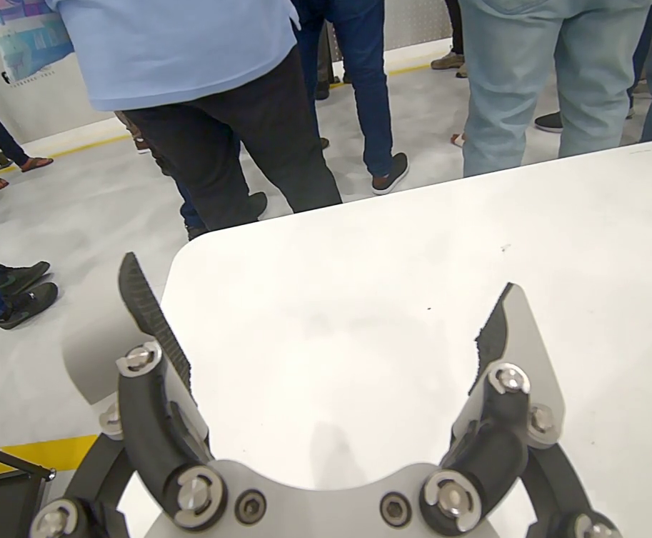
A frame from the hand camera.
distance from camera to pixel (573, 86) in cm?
Roughly 74.5 cm.
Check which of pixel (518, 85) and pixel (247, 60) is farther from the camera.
Probably pixel (518, 85).
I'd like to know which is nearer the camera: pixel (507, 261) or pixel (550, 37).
Should be pixel (507, 261).
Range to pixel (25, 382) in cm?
It's 117.5 cm away.
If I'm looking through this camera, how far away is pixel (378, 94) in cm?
131.5 cm or so.
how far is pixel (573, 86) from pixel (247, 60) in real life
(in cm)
~71.2 cm
